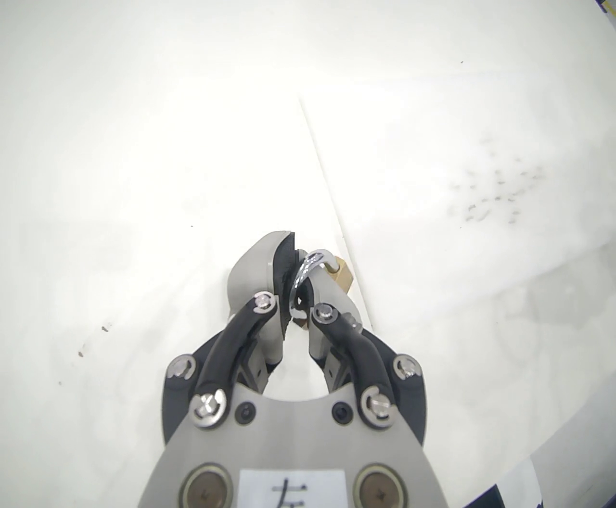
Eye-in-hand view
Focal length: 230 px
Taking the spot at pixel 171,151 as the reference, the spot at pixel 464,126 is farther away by 3.3 cm.
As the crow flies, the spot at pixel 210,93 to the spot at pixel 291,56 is 7.6 cm.
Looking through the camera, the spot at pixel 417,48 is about 20.2 cm away.
